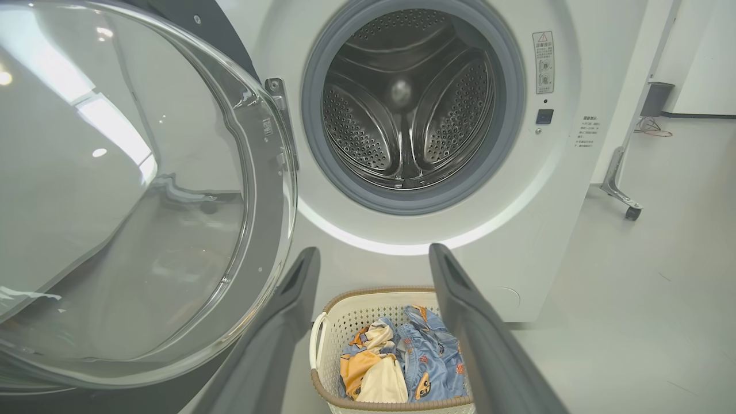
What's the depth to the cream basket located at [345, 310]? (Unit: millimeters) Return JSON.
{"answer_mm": 548}

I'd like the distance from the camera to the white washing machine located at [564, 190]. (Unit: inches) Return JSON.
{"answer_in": 17.5}

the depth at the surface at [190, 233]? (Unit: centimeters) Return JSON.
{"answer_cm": 27.5}

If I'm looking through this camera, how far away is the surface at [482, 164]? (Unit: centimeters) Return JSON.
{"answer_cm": 45.0}

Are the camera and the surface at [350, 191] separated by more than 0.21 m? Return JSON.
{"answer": true}

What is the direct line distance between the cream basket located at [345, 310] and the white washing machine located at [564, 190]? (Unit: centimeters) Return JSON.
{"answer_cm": 43.4}

